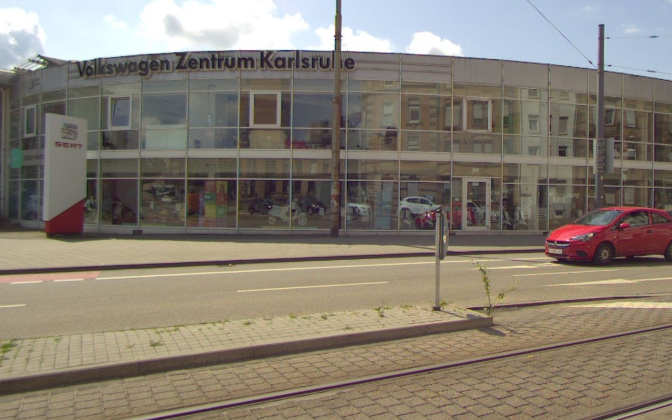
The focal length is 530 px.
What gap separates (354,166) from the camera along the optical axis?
22.5 m

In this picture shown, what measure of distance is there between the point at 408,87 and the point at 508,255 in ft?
33.1

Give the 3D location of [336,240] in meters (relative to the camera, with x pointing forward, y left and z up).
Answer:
(17.67, -0.04, -0.97)

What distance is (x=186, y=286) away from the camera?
372 inches

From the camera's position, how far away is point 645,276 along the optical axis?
9993mm

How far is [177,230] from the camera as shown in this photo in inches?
855

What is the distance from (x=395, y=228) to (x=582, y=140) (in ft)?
30.8

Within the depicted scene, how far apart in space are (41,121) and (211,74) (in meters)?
6.68

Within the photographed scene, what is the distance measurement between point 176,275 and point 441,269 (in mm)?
5661

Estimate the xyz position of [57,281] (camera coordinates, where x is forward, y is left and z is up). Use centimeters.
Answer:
(1047, 527, -130)

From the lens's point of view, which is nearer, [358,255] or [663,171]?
[358,255]

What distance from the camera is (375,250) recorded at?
1551 cm

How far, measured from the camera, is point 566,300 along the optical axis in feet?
25.2

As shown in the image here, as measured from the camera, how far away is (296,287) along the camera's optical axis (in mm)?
9202

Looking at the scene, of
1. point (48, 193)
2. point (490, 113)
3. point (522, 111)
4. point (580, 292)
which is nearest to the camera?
point (580, 292)

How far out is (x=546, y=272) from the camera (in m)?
11.0

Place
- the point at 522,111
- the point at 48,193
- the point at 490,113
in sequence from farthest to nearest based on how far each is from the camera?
the point at 490,113
the point at 522,111
the point at 48,193

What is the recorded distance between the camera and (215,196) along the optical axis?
23094mm

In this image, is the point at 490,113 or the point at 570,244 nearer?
the point at 570,244

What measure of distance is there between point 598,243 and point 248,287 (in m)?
9.10

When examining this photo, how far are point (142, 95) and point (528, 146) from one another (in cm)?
1846

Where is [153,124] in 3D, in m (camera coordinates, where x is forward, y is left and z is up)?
(22.33, 7.50, 3.40)

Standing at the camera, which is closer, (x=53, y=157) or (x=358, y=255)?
(x=358, y=255)
